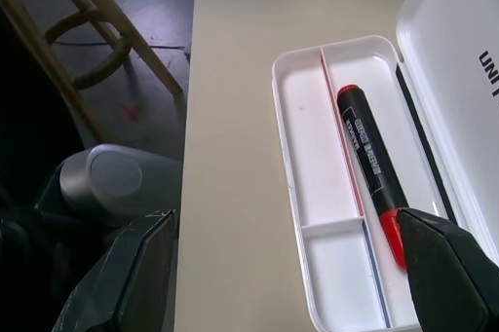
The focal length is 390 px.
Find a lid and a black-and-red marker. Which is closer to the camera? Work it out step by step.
Lid: at (487, 38), depth ~ 19.1 cm
Black-and-red marker: at (387, 197), depth ~ 21.4 cm
Comparison: 19.1 < 21.4
Closer to the camera: lid
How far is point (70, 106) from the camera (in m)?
1.097
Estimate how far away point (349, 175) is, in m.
0.235
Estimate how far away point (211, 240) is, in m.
0.237
